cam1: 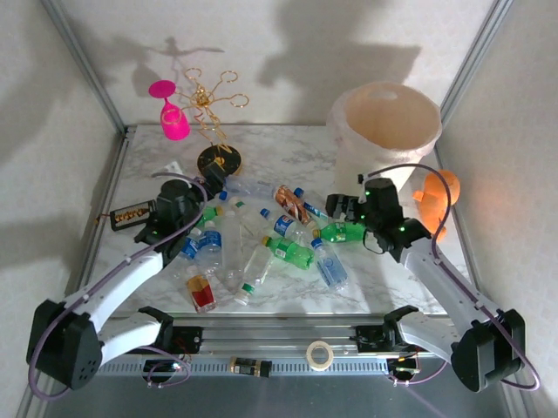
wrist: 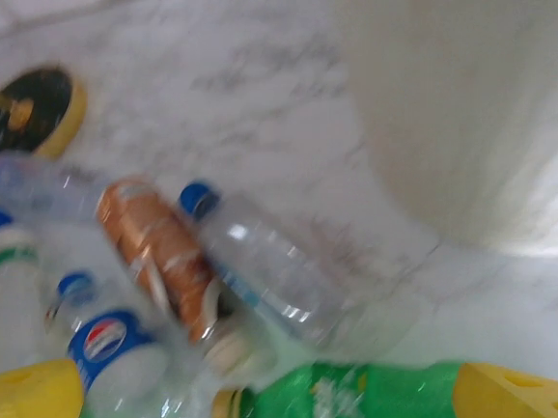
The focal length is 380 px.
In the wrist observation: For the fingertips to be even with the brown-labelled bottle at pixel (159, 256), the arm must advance 16.3 cm.
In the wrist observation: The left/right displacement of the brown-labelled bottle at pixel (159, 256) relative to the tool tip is 7.6 cm left.
